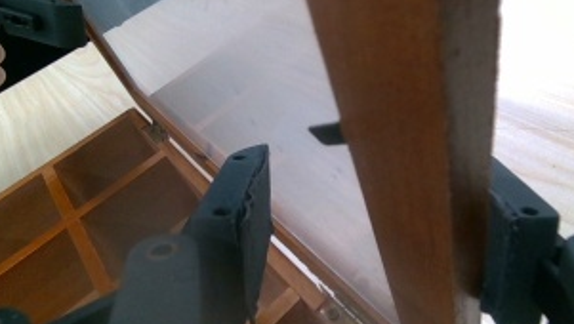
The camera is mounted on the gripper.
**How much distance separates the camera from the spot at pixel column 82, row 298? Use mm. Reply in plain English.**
Depth: 247 millimeters.

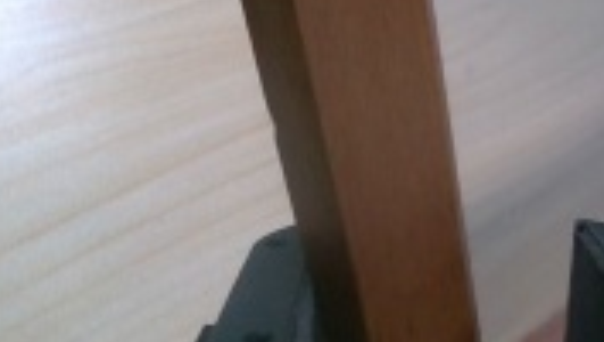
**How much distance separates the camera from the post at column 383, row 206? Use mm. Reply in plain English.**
Depth: 77 millimeters.

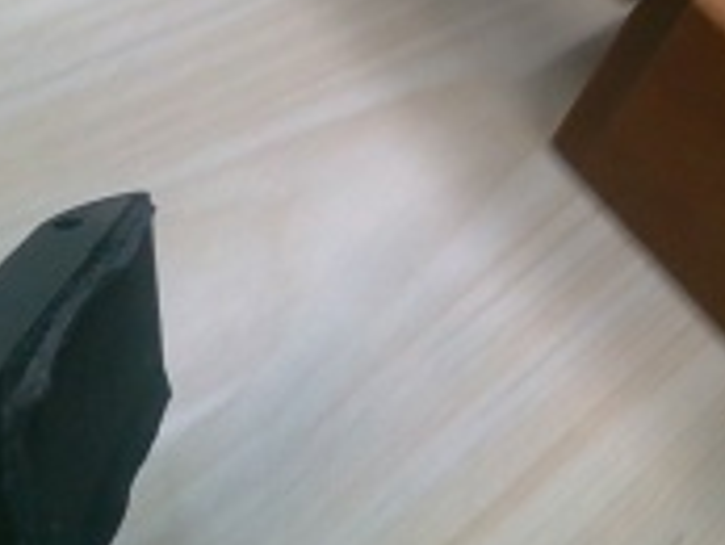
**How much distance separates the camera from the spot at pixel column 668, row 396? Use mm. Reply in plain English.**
Depth: 161 millimeters.

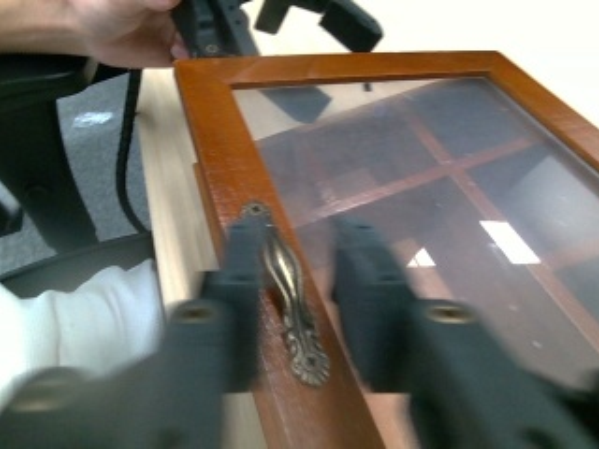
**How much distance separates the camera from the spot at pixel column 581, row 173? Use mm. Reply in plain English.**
Depth: 209 millimeters.

